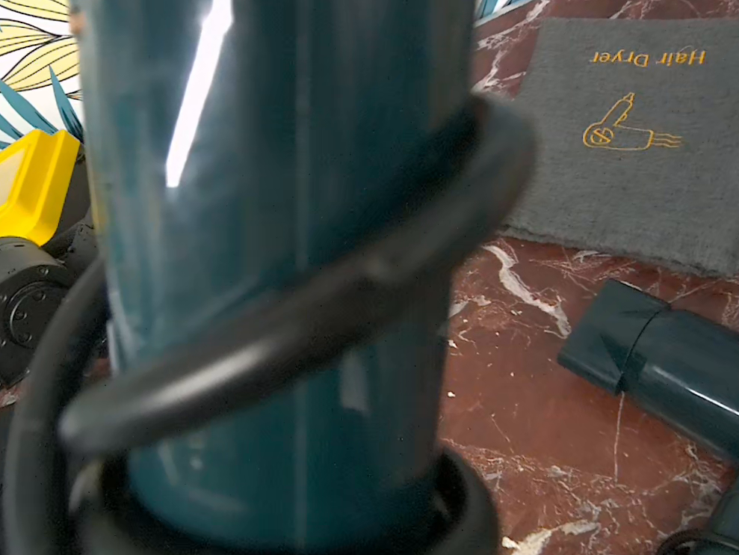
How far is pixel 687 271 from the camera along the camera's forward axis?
0.404 m

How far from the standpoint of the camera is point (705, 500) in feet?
1.139

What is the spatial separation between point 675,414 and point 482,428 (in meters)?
0.126

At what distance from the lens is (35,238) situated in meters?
0.529

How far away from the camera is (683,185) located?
0.428m

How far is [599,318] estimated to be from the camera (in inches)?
14.54

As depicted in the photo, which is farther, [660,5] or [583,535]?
[660,5]

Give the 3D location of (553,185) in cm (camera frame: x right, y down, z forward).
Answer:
(15.9, -7.9, 47.5)

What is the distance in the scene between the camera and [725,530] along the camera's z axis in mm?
303

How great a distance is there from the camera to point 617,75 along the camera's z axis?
0.503 m

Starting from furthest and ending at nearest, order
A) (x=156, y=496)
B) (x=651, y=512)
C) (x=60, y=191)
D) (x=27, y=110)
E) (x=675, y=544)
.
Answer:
(x=27, y=110), (x=60, y=191), (x=651, y=512), (x=675, y=544), (x=156, y=496)

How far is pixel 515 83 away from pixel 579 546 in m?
0.404

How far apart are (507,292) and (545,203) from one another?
83mm

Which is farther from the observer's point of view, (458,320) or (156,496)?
(458,320)

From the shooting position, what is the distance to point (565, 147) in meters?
0.490

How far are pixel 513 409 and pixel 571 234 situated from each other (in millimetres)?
141

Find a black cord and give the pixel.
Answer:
(288, 307)

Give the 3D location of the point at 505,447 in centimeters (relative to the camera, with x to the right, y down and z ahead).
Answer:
(9.5, 11.4, 39.8)
